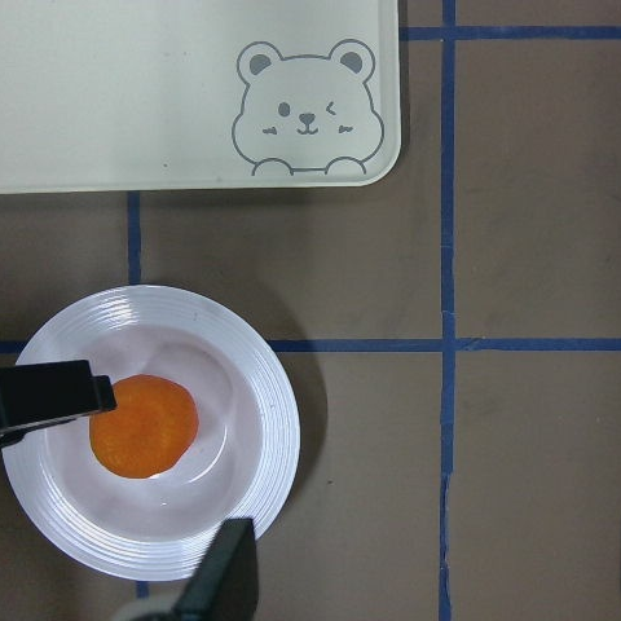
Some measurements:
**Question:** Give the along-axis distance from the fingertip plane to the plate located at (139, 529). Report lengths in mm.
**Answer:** 286 mm

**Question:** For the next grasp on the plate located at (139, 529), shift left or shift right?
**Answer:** left

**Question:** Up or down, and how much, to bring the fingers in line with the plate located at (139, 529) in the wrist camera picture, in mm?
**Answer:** down by 143 mm

